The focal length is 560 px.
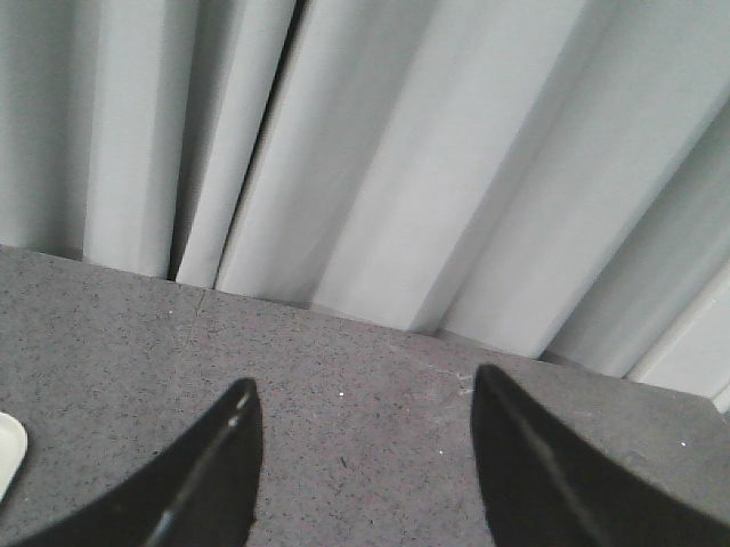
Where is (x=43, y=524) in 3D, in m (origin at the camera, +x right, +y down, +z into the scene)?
(-0.226, 0.188, 0.401)

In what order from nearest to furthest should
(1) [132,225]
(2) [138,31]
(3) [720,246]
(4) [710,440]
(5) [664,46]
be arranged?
(2) [138,31]
(5) [664,46]
(1) [132,225]
(3) [720,246]
(4) [710,440]

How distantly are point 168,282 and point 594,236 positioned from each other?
471 millimetres

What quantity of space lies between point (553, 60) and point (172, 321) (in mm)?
442

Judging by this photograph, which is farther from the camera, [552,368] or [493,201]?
[552,368]

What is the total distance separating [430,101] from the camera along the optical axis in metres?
0.549

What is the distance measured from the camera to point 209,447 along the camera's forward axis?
8.4 centimetres

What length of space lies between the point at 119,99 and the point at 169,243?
0.162 metres

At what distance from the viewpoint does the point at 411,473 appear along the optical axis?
0.526 m

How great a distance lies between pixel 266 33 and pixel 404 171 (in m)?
0.194

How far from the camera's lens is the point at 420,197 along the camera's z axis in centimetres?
59.5

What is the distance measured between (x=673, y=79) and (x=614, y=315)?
299 mm

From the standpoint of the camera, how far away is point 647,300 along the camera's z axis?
0.678m

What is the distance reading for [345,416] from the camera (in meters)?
0.555

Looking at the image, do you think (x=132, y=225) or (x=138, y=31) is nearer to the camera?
(x=138, y=31)

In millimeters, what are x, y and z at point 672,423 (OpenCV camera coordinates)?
(380, 200, 693)

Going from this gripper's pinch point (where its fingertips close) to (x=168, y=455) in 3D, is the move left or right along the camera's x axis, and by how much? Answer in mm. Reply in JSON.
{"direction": "left", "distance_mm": 31}

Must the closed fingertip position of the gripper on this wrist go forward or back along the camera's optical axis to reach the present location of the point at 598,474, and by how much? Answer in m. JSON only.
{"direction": "back", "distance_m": 0.043}

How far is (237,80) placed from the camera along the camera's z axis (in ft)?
1.645

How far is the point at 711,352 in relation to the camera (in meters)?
0.700

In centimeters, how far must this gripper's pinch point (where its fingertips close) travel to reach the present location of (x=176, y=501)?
5.3

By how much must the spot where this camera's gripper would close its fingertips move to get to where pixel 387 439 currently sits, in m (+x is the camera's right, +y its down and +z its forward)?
(0.022, 0.143, 0.432)

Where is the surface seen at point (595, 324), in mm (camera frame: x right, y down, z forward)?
(300, 82, 722)

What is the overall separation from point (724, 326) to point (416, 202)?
404 millimetres

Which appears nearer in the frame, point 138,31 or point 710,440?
point 138,31

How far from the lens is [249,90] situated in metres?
0.507

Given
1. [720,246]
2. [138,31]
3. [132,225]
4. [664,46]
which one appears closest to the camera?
[138,31]
